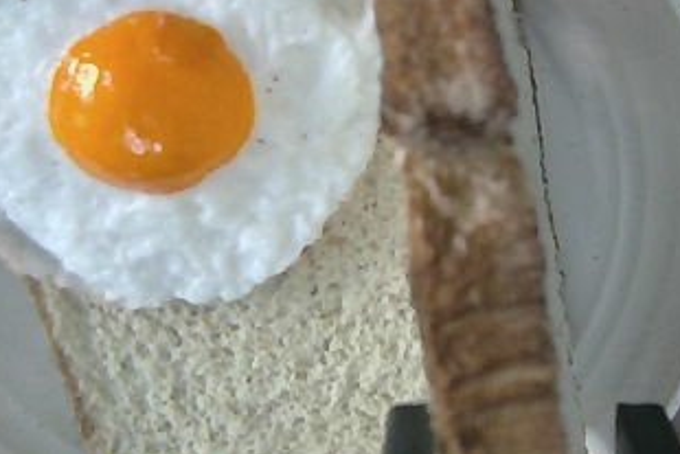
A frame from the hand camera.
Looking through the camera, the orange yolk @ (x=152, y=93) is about 7.1 inches away.
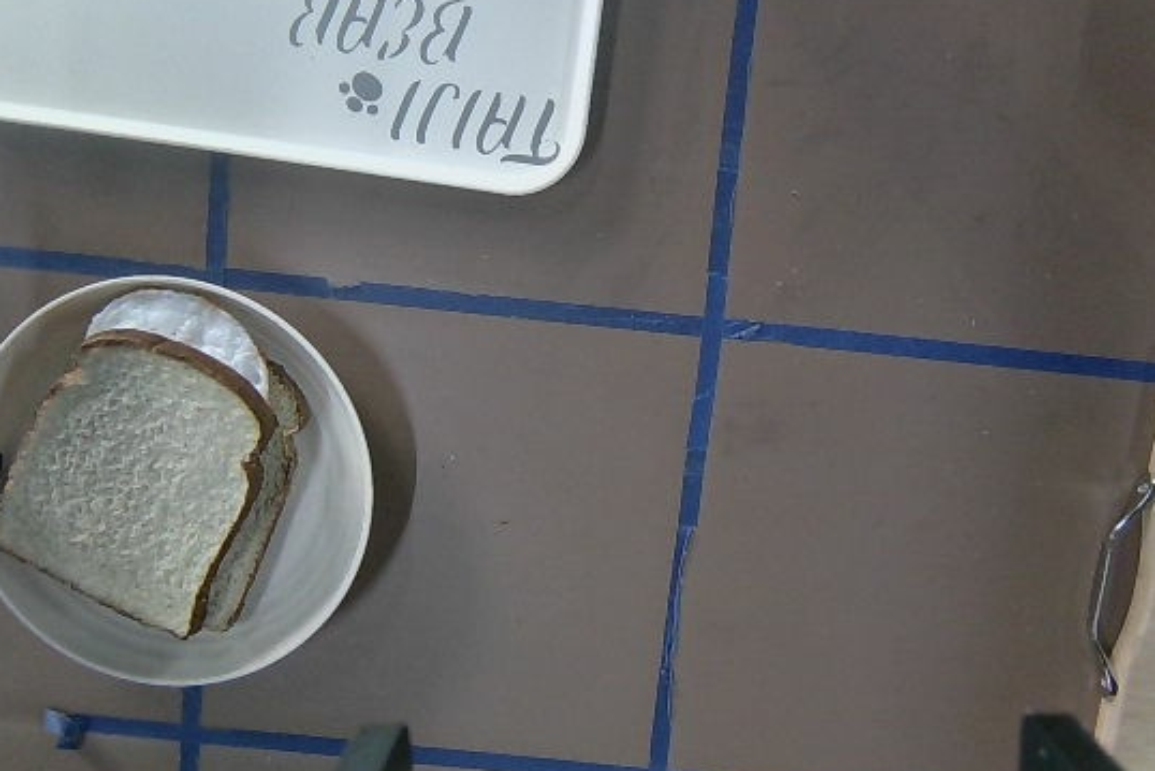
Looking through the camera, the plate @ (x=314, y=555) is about 19.5 inches away.
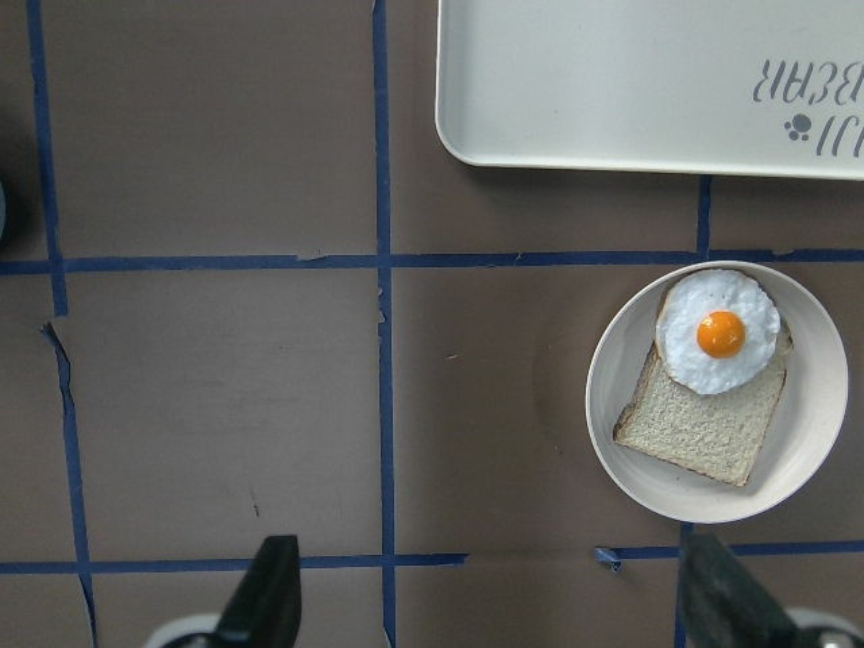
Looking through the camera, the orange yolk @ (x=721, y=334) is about 17.4 inches away.
